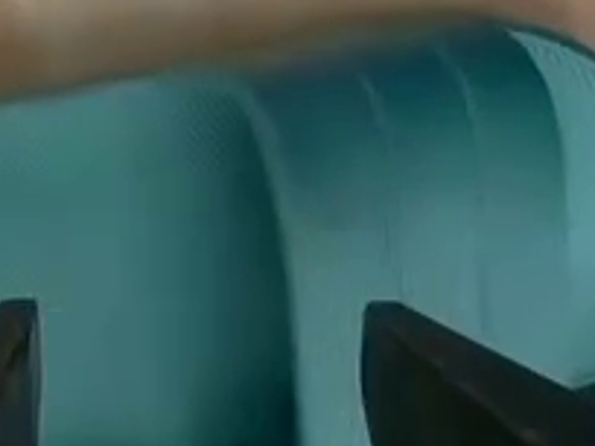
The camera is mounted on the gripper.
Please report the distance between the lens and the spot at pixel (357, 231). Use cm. Approximately 18.5 centimeters.
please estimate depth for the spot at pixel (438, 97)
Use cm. Its depth is about 19.5 centimeters.
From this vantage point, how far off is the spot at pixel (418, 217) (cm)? The camera is 19.2 centimeters from the spot at pixel (418, 217).
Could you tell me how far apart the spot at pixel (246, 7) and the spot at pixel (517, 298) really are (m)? Straight line: 0.085 meters.
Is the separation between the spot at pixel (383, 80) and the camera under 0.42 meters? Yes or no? yes
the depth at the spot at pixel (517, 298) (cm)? 21.3 centimeters from the camera.
